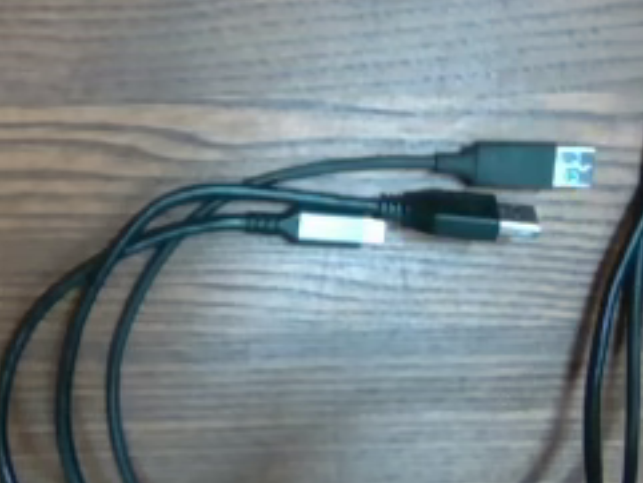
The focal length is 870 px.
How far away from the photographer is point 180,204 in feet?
0.868

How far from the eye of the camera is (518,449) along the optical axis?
0.910ft

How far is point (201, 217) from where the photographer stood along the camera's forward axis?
0.266 metres

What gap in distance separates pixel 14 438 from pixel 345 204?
124 mm

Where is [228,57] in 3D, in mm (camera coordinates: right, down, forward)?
(-29, -56, 270)

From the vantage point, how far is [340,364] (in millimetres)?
271

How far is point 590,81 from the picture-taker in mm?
283

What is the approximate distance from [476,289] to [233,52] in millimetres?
106

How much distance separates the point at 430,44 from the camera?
0.909 ft

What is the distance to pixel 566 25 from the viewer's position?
0.926 feet

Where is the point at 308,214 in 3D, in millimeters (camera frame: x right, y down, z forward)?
(-4, -8, 267)

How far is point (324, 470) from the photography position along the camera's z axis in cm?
27.0

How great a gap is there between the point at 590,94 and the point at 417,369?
10.3cm

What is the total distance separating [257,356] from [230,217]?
44 millimetres

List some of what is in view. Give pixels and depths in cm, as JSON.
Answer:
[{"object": "silver-tipped plugs", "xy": [473, 217], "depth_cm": 26.0}]
